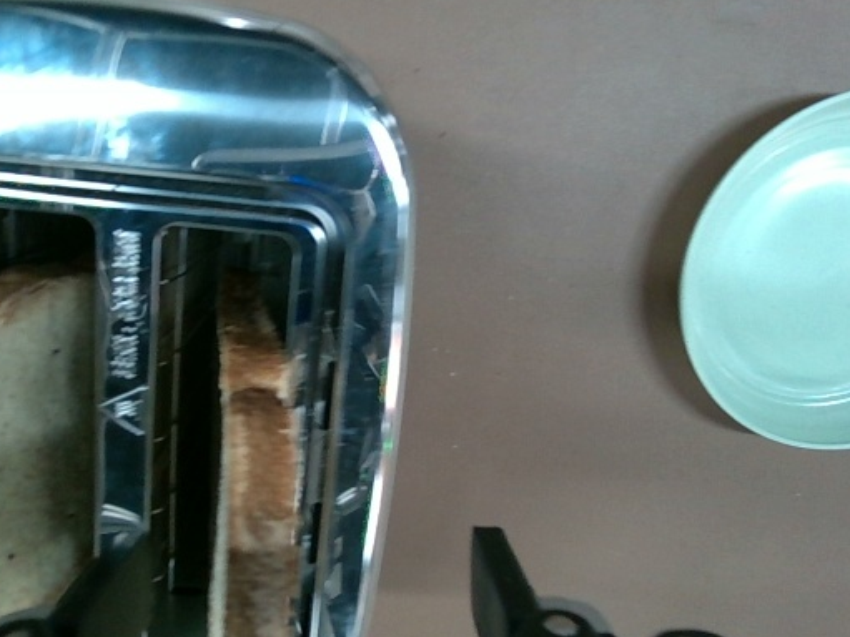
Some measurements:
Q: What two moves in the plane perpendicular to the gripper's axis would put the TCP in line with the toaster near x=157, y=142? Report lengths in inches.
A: The in-plane displacement from the gripper axis to the toaster near x=157, y=142 amounts to 1.5 in to the left and 4.1 in up.
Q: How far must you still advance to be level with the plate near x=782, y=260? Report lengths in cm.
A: The fingertips would come level with the plate near x=782, y=260 after a forward move of 19.8 cm.
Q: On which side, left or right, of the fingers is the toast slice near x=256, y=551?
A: To grasp the toast slice near x=256, y=551, the jaws have to slide left.
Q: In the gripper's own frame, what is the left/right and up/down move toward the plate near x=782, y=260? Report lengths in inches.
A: The alignment correction needed for the plate near x=782, y=260 in the gripper's frame is 9.8 in to the right and 2.8 in up.
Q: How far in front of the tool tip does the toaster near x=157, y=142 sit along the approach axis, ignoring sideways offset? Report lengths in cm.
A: In the pointing direction, the distance still to close between the jaws and the toaster near x=157, y=142 is 0.6 cm.
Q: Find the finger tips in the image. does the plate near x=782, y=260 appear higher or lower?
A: The plate near x=782, y=260 is higher in the image.
